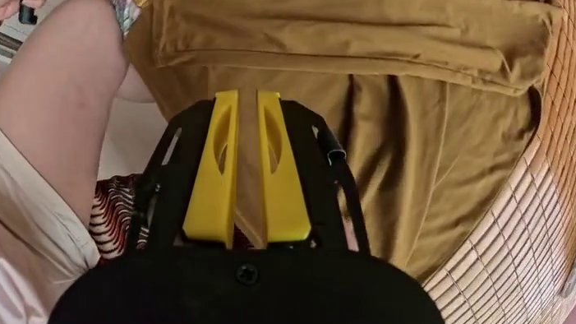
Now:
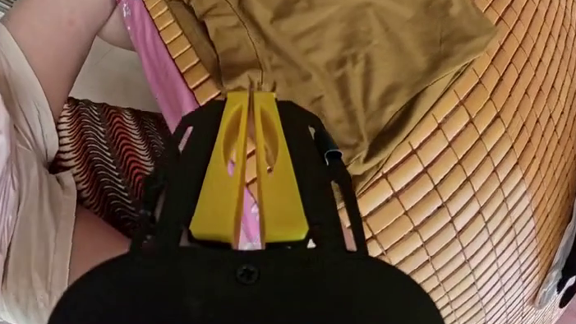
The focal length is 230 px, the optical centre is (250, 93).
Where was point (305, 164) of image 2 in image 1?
on the gripper
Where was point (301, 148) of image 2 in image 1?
on the gripper
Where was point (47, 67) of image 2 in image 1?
[65, 165]
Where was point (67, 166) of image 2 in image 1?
hidden
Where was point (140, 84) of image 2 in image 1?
[153, 126]
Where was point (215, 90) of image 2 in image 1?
hidden
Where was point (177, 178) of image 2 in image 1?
on the gripper
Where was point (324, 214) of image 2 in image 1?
on the gripper
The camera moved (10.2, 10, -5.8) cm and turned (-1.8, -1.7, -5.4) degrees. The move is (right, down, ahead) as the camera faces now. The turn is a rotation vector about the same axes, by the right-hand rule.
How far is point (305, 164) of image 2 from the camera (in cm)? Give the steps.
Same point in image 1: it moves with the camera, so can't triangulate
Estimated depth ≈ 7.7 cm
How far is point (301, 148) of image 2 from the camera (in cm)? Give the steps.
Same point in image 1: it moves with the camera, so can't triangulate
Estimated depth ≈ 8.3 cm
